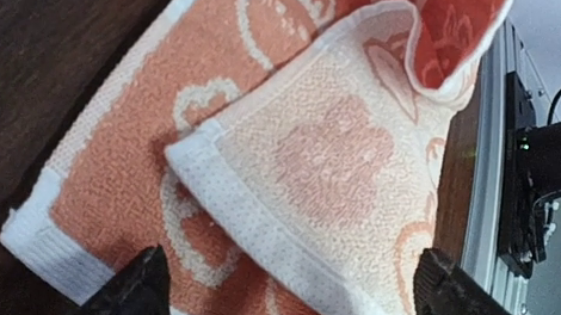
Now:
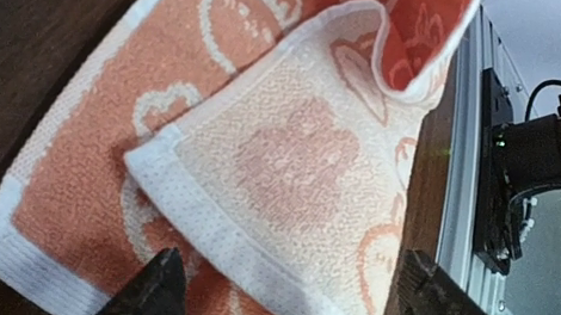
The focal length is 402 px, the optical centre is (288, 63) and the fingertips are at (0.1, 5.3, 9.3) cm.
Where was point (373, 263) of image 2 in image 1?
[408, 259]
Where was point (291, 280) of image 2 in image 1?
[331, 276]
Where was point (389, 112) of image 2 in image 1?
[420, 112]
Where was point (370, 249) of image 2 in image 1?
[406, 246]
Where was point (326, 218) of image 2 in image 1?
[363, 215]
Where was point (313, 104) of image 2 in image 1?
[349, 102]
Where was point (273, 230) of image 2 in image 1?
[313, 226]
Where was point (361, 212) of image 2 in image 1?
[396, 210]
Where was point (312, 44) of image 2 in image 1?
[346, 43]
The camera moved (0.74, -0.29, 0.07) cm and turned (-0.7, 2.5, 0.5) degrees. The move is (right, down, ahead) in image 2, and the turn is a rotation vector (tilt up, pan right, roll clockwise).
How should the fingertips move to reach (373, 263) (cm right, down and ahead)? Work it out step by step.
Same point in image 1: (408, 259)
Lens distortion: too large to triangulate
Estimated depth ≈ 13.7 cm
Right of the camera ≈ 3.2 cm
Down from the camera ≈ 7.5 cm
Offset = (right, down, depth) - fingertips = (3.2, 7.5, 13.7) - (0.1, 5.3, 9.3) = (3.1, 2.2, 4.4) cm
Between the fingers? no
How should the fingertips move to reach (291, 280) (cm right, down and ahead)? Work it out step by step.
Same point in image 1: (331, 276)
Lens distortion: too large to triangulate
Estimated depth ≈ 11.6 cm
Right of the camera ≈ 0.1 cm
Down from the camera ≈ 7.0 cm
Offset = (right, down, depth) - fingertips = (0.1, 7.0, 11.6) - (0.1, 5.3, 9.3) = (0.0, 1.7, 2.3) cm
Between the fingers? no
